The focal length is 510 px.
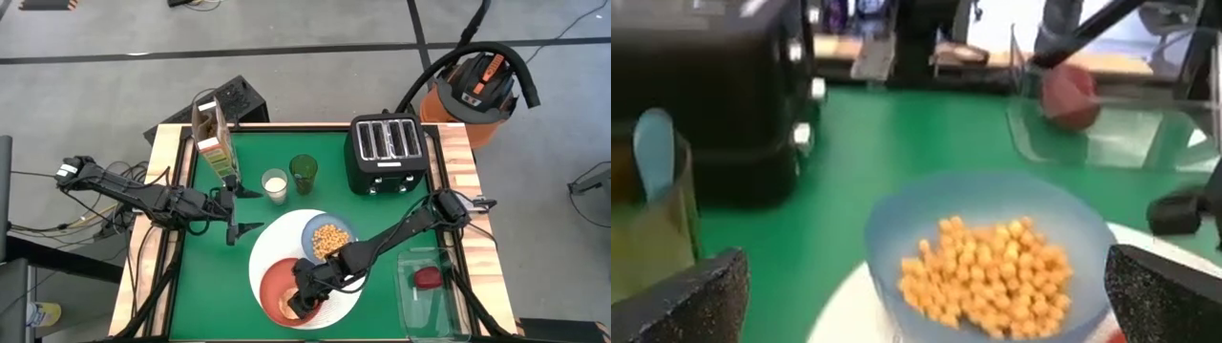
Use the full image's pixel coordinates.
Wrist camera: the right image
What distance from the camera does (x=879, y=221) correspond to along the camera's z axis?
0.369 meters

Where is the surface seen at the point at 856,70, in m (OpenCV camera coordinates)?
(-0.086, -0.142, 0.709)

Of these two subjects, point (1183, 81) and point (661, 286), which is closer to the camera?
point (661, 286)

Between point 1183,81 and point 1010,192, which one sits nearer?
point 1010,192

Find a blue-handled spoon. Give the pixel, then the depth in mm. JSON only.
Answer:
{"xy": [652, 152], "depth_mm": 205}

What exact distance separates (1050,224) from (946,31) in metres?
0.351

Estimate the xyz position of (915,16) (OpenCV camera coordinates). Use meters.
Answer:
(-0.002, -0.196, 0.647)

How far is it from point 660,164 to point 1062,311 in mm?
281

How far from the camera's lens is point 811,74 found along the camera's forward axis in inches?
22.48

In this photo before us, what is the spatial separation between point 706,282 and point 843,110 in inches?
22.62

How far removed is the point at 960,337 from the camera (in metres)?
0.285

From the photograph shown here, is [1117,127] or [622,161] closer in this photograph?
[622,161]

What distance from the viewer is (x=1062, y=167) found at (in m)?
0.566

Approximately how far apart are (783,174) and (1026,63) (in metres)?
0.322

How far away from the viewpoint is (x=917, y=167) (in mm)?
548

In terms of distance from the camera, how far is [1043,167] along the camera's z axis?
564 mm

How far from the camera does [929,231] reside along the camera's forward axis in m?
0.419

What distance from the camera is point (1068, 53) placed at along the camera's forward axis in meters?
0.656
